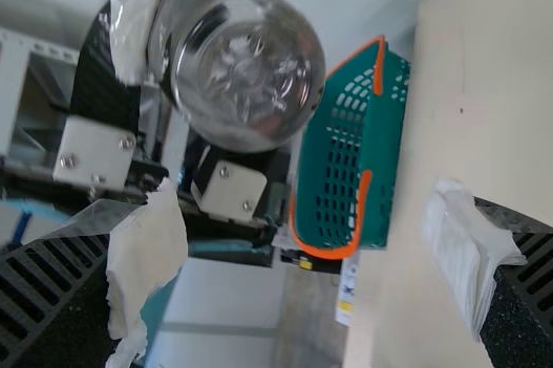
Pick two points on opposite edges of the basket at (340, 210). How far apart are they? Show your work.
True size ~ 38.8 cm
Opposite edges: (333, 258), (363, 46)
Size in pixels = sqrt((363 - 333)**2 + (258 - 46)**2) = 214 px
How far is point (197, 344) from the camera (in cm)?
231.9
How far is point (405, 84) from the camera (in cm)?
68.1
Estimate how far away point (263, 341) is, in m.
2.381
